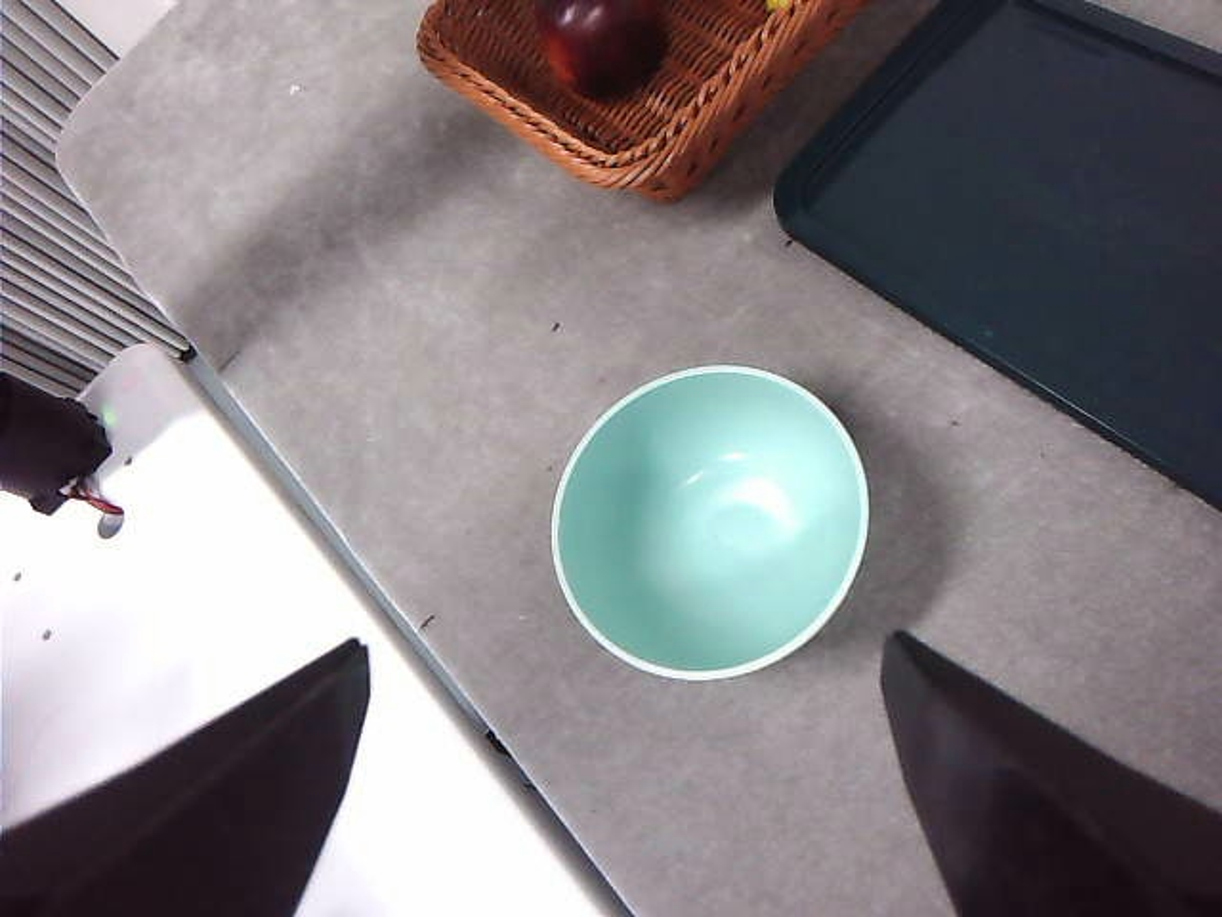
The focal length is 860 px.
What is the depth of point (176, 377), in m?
0.523
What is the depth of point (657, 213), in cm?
44.2
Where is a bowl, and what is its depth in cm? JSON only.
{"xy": [711, 520], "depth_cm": 37.1}
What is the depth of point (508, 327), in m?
0.449
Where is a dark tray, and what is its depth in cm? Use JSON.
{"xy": [1041, 211], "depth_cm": 36.7}
